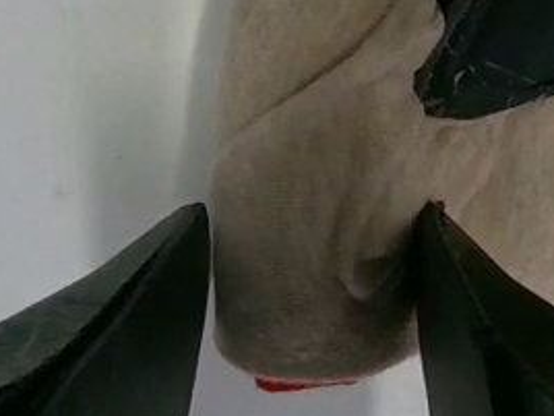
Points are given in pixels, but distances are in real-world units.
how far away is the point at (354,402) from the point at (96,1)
10.4 cm
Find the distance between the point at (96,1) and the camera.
14.2 cm
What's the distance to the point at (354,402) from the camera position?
18.7 cm
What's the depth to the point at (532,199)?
15.6 cm
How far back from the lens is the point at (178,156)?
15.7 cm
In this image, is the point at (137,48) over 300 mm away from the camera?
no
